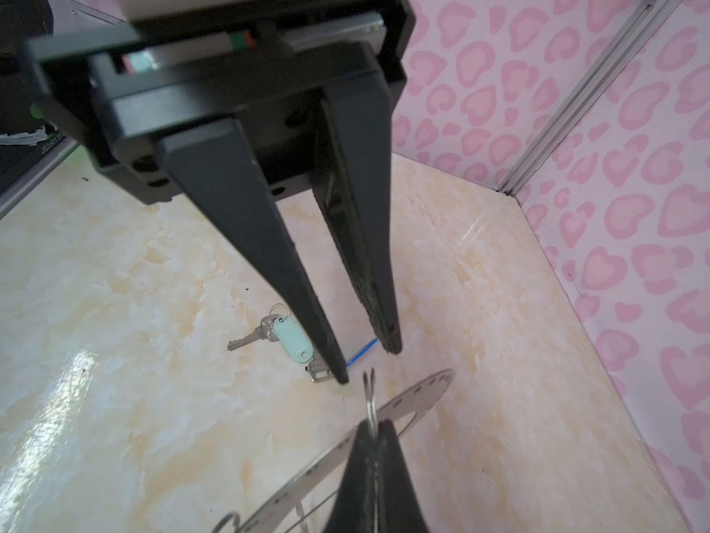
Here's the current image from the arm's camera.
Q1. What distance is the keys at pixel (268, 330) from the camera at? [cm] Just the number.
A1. 28.7

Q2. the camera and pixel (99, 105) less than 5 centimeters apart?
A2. no

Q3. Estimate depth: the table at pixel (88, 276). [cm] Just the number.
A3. 26.5

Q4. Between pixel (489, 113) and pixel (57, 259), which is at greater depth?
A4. pixel (489, 113)

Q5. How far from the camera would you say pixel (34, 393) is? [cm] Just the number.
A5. 21.1

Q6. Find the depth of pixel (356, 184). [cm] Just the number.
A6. 8.5

